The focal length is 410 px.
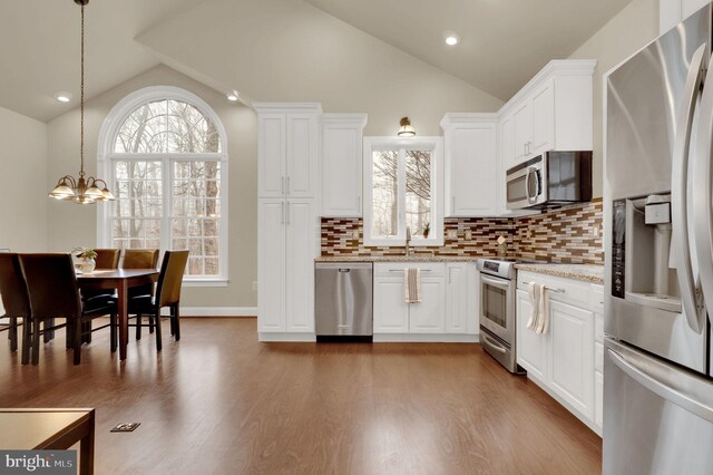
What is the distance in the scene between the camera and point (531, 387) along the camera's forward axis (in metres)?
3.04

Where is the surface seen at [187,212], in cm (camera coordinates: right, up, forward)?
(-240, 36, 576)

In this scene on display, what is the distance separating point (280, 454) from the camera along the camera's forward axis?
2074 mm

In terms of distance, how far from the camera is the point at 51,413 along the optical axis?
1131 millimetres

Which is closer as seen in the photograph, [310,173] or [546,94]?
[546,94]

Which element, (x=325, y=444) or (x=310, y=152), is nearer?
(x=325, y=444)

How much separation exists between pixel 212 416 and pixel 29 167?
4.93m

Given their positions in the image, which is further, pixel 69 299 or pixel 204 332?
pixel 204 332

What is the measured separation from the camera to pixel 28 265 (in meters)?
3.38

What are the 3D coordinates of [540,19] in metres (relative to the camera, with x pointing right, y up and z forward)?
(1.54, 1.82, 3.39)

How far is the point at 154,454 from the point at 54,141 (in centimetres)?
539

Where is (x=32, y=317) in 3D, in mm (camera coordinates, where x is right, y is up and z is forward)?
(-2785, -685, 3490)

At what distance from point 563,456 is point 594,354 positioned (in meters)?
0.56

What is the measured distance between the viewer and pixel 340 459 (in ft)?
6.66

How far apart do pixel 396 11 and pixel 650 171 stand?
3802 millimetres

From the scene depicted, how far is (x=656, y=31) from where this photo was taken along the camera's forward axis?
254cm

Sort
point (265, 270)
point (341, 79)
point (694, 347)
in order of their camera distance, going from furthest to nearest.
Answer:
point (341, 79)
point (265, 270)
point (694, 347)

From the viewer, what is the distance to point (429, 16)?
4.09 metres

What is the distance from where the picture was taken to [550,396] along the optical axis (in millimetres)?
2844

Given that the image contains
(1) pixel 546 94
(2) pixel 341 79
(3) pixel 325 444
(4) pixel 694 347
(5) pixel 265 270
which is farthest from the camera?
(2) pixel 341 79

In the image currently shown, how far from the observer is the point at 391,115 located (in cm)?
498

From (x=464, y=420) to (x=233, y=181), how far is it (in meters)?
4.37

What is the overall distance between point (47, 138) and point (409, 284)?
5.41 meters
